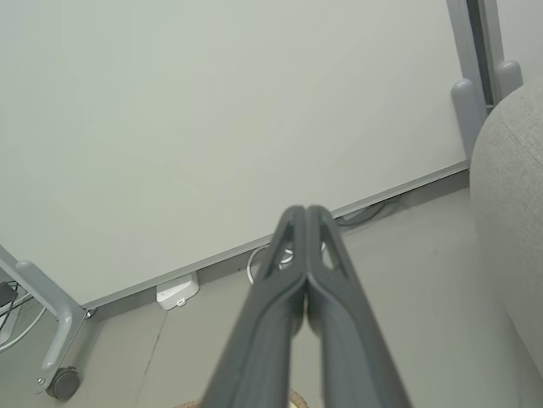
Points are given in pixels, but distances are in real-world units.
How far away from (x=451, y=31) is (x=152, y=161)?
556 mm

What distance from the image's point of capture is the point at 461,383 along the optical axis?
508 mm

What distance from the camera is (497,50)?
60.7 cm

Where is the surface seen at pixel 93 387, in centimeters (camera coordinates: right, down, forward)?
(-36.9, 38.0, 85.1)

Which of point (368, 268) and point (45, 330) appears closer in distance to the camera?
point (368, 268)

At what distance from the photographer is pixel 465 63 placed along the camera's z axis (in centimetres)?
62.2

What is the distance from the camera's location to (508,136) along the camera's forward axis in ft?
1.116

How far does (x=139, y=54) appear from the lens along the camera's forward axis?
63.2 centimetres

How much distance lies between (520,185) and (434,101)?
39.5 centimetres

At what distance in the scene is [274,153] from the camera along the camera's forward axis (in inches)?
28.55

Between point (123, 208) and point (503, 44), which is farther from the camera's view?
point (123, 208)

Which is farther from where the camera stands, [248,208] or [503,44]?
[248,208]

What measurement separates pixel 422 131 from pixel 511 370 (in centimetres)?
40.8

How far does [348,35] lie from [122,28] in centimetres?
34.6

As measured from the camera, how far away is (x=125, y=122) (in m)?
0.698

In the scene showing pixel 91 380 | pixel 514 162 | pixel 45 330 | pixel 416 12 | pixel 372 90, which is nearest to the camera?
pixel 514 162

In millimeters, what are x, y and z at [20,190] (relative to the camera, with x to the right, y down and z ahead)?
(-474, -26, 784)

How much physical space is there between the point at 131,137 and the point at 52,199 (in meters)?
0.222

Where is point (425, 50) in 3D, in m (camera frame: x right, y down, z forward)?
(0.247, -0.248, 0.612)

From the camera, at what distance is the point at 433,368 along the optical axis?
21.37 inches

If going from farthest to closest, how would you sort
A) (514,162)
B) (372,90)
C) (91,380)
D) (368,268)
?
(91,380) → (368,268) → (372,90) → (514,162)

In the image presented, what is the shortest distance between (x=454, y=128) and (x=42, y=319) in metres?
1.188

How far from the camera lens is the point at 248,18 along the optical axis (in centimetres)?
59.6
